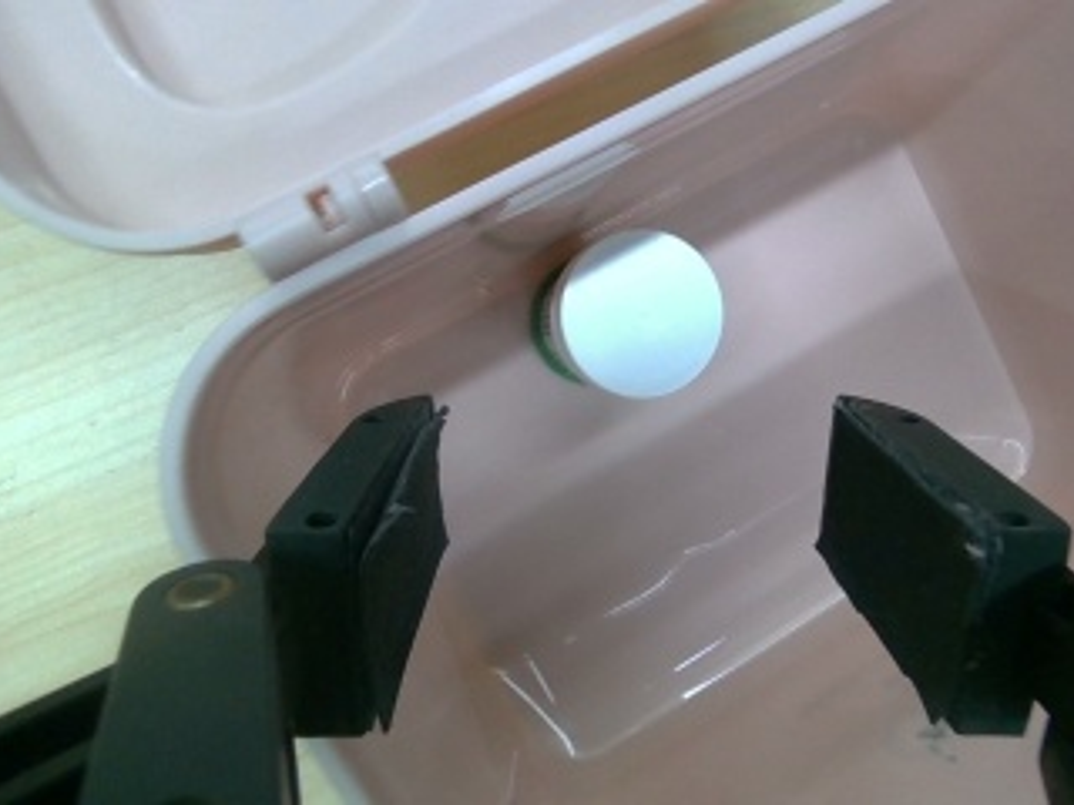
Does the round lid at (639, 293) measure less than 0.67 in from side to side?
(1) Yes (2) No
2
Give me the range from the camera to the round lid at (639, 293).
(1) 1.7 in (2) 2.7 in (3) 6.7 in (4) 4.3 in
3
